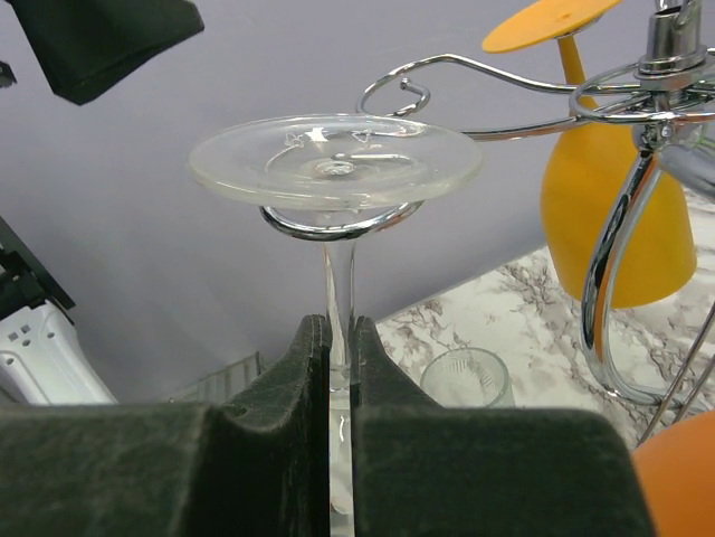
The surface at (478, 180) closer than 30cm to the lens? No
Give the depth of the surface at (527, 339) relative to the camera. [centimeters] 49.2cm
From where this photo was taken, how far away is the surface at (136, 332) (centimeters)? 57.7cm
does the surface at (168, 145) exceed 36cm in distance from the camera Yes
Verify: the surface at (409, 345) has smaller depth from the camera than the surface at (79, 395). No
